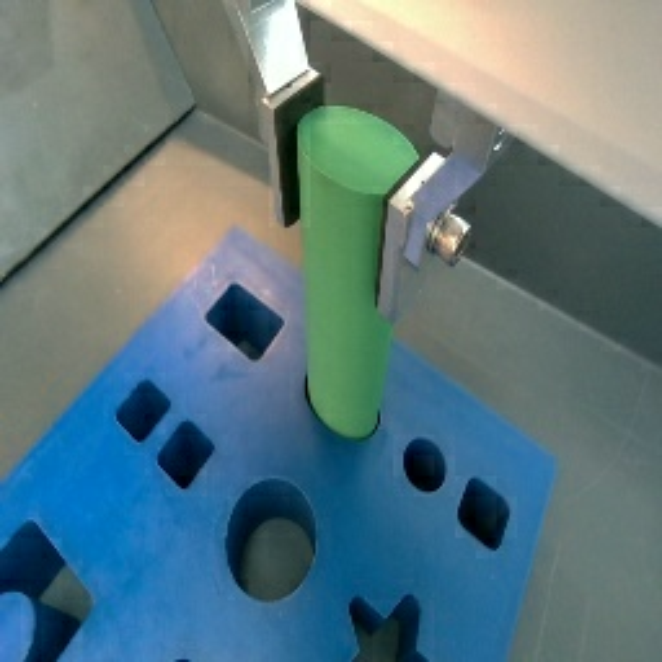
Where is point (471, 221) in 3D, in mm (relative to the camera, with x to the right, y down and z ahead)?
(122, -68, 330)

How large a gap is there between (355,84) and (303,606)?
29.2 centimetres

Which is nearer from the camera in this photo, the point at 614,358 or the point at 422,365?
the point at 422,365

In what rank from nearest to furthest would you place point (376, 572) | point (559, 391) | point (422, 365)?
point (376, 572) → point (422, 365) → point (559, 391)

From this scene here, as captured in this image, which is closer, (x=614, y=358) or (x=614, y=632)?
(x=614, y=632)

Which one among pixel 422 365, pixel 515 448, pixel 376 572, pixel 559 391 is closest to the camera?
pixel 376 572

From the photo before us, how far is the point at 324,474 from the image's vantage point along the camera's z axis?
0.206m

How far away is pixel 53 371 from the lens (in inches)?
11.11

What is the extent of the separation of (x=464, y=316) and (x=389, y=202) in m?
0.223

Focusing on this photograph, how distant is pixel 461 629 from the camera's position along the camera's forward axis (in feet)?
0.579

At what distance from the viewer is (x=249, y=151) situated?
15.76 inches

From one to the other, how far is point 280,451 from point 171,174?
26.1 cm

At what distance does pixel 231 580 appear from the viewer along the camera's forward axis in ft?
0.597

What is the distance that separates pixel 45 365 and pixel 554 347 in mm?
376

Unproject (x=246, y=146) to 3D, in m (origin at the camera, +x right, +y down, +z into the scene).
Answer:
(-0.077, -0.139, 0.404)

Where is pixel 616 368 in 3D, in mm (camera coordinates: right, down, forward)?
(221, 21, 301)

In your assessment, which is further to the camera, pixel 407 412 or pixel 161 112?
pixel 161 112

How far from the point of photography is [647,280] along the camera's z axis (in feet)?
0.926

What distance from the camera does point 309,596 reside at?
0.592 ft

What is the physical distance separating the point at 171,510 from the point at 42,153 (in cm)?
28.2

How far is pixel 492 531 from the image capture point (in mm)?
215

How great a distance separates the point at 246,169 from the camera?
0.387 meters

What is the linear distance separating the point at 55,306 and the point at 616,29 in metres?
0.352
